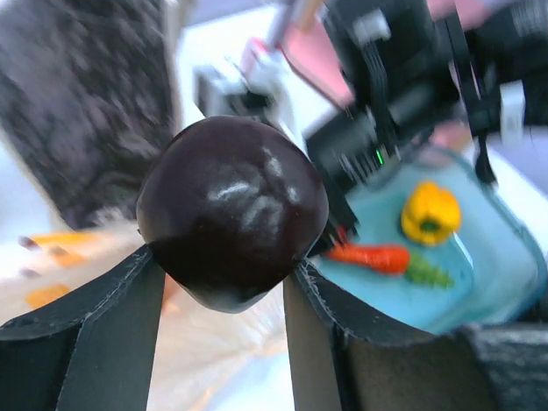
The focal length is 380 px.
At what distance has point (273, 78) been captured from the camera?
0.214m

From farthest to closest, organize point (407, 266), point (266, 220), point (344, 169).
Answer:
point (407, 266) > point (344, 169) > point (266, 220)

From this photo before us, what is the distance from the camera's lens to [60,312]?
0.250ft

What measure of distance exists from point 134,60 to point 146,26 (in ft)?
0.112

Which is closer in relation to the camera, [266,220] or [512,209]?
[266,220]

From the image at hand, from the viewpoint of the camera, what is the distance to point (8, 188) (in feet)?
1.403

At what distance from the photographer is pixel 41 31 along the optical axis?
0.224 meters

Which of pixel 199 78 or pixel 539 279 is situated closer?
pixel 199 78

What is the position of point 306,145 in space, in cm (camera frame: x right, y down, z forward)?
(2.2, -4.2, 26.9)

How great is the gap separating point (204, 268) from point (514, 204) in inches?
29.84

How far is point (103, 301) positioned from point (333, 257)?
44.7 cm

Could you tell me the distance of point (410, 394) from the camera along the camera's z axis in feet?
0.152

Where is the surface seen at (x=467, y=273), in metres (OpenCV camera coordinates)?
(0.288, 0.103, 0.595)

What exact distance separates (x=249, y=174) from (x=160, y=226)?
3.3 cm

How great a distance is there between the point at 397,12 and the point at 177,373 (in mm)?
376

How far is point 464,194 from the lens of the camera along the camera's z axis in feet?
2.240

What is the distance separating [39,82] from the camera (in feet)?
0.785

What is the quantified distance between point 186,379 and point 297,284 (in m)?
0.344

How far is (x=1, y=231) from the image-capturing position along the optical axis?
0.399 metres

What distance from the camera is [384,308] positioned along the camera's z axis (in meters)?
0.516

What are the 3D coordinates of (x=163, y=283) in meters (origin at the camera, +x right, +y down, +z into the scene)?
(-0.041, 0.029, 0.136)

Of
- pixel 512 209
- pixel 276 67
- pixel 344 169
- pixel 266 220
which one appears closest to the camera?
pixel 266 220

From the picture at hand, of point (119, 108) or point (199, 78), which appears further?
point (119, 108)
